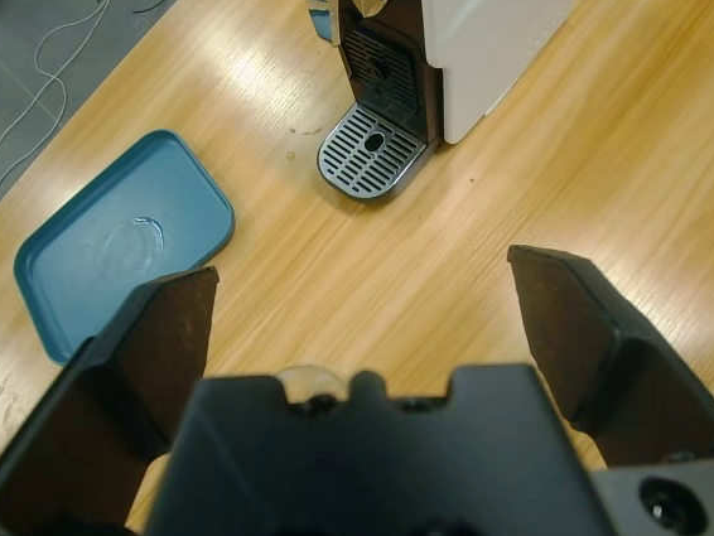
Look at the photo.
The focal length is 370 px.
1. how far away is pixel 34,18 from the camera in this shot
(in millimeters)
1919
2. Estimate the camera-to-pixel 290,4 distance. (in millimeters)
448
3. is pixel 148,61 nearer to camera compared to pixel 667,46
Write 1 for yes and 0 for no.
0
